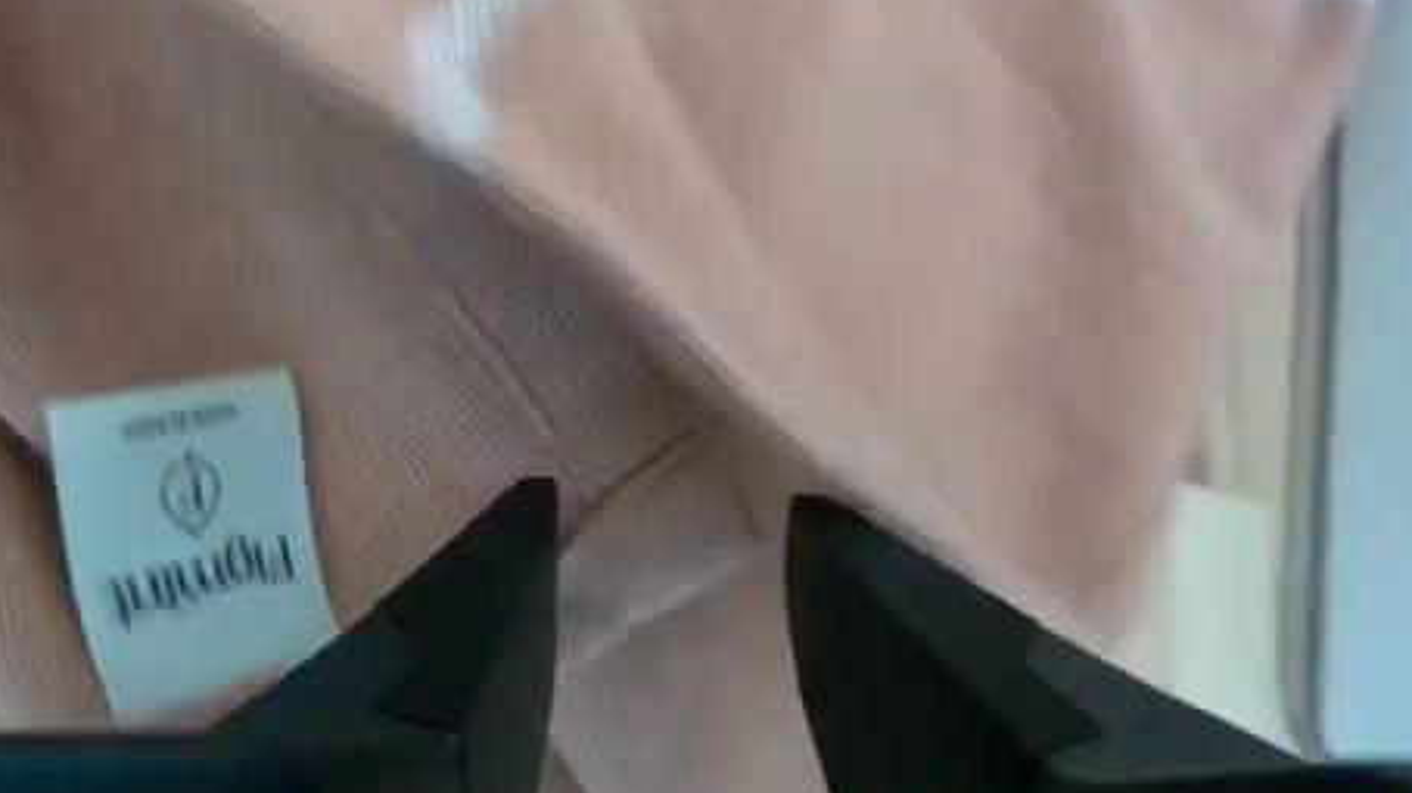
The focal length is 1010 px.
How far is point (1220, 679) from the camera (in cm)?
20.2
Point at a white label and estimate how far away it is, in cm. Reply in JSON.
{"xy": [191, 536], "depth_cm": 10.8}
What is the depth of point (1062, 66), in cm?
18.2
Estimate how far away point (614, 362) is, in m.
0.130
